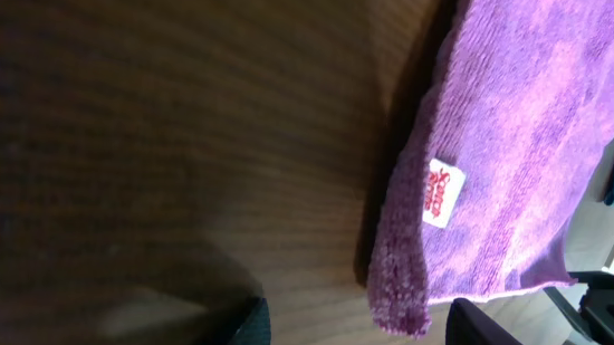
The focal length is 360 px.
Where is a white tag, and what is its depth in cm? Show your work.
Location: (444, 182)
Endpoints: (428, 222), (449, 165)
Apparent size = √((449 − 428)² + (222 − 165)²) = 61 px
Real size ≈ 2.1 cm
Depth = focal length × real size ÷ apparent size = 360 × 2.1 ÷ 61 = 12.4 cm
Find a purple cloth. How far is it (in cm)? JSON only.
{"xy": [554, 50], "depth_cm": 16.3}
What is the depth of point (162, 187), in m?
0.068
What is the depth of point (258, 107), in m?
0.076
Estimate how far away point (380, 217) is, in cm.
11.3
